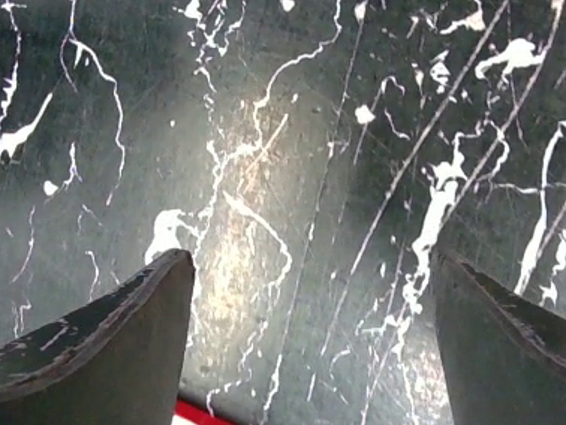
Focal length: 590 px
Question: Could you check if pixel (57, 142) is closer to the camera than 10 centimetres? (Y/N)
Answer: N

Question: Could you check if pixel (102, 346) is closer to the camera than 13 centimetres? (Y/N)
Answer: Y

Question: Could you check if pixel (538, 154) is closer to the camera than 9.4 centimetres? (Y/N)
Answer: N

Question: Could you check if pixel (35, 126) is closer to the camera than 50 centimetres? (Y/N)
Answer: Y

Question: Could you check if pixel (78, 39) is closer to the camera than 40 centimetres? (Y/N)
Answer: Y

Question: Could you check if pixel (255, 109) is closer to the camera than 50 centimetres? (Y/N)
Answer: Y

